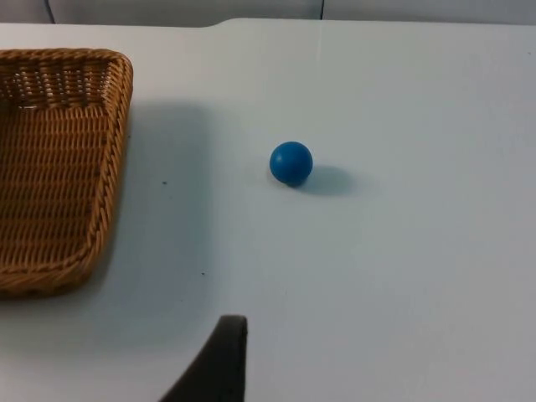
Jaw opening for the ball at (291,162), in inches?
About 1.7 inches across.
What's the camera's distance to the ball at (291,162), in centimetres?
Roughly 50.0 centimetres.
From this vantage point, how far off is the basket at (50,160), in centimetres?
Looks like 53.4 centimetres.
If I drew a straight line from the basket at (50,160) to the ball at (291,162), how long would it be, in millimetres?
Somewhere around 250 millimetres.
